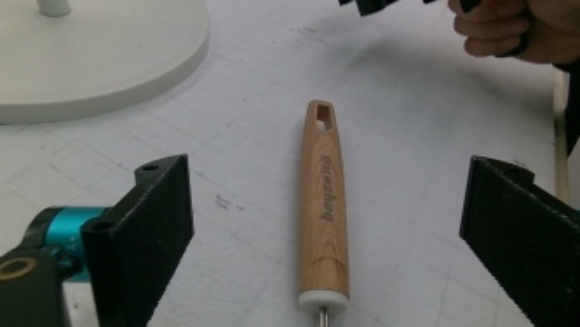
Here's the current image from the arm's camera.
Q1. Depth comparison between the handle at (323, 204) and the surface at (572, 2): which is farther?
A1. the surface at (572, 2)

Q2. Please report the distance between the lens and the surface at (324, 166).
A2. around 19.3 centimetres

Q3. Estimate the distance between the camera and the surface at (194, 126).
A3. around 22.2 centimetres

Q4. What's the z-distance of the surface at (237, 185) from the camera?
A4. around 19.9 centimetres

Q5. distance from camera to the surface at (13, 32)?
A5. around 23.4 centimetres

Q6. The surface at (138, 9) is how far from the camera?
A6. around 27.9 centimetres

